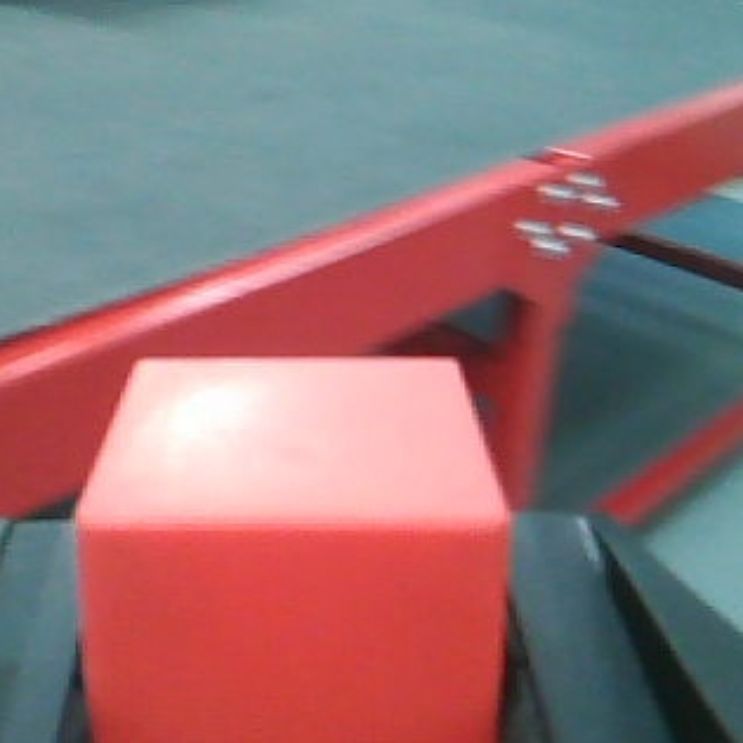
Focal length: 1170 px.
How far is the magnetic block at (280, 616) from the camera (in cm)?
9.4
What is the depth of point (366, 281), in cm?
84.9
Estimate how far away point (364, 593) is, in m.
0.093
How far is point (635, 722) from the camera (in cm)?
9.0
